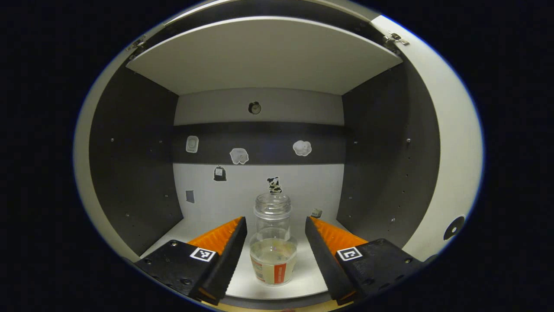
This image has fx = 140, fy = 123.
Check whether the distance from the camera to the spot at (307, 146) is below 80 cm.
yes

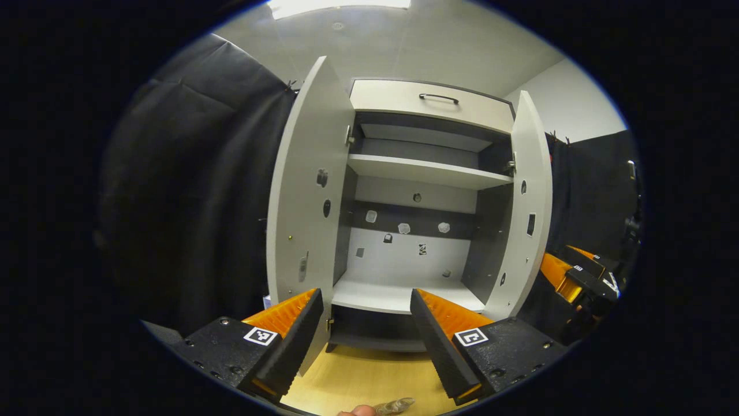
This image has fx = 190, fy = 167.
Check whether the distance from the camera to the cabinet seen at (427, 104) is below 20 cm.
no

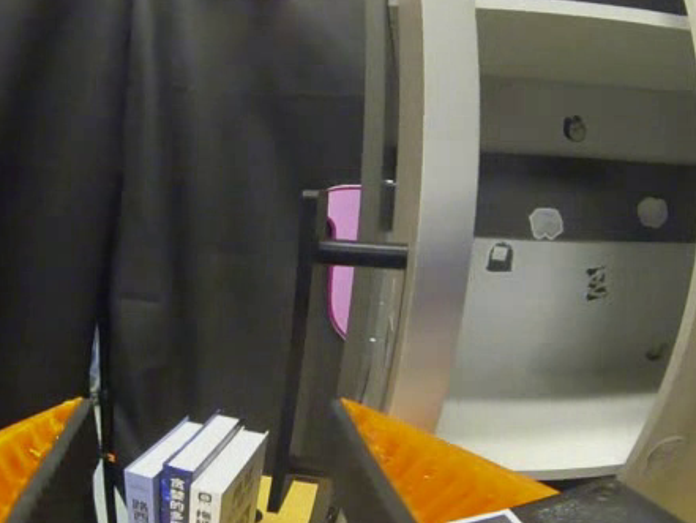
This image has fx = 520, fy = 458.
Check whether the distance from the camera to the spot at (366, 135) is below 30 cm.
no

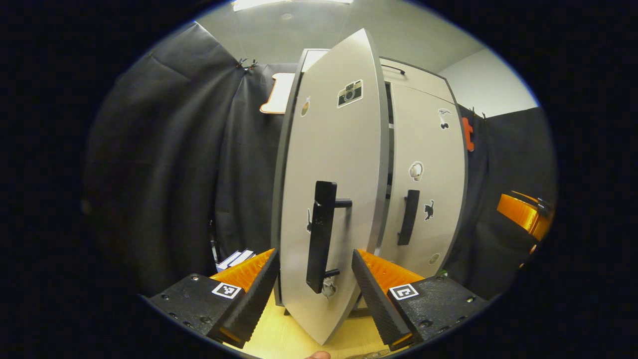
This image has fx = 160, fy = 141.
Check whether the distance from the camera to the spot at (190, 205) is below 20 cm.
no

